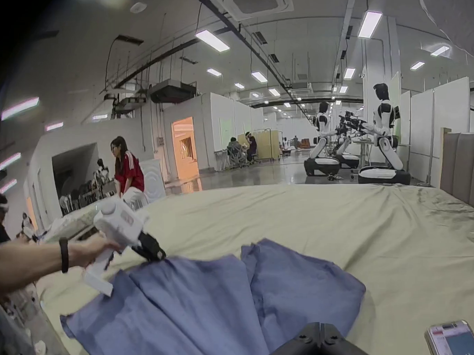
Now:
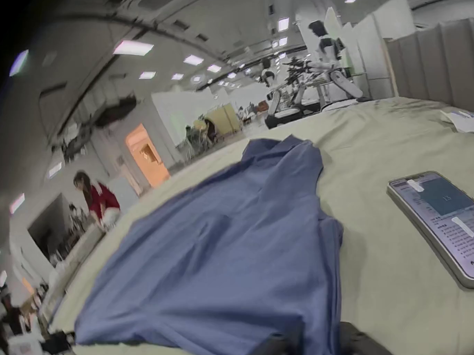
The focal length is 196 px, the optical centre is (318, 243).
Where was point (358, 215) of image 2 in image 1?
out of view
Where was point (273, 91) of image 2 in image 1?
[320, 137]
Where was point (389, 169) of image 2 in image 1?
[430, 307]
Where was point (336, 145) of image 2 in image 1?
[383, 251]
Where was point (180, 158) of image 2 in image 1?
[214, 165]
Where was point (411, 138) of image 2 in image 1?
[452, 265]
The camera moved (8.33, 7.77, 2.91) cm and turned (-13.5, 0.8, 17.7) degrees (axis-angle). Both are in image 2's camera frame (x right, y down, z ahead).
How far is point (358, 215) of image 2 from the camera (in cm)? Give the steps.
Match in image 1: out of view, so can't triangulate
Depth ≈ 19.0 cm
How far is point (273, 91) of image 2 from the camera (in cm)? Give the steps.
Match in image 1: (320, 137)
Lens distortion: too large to triangulate
Depth ≈ 295.5 cm
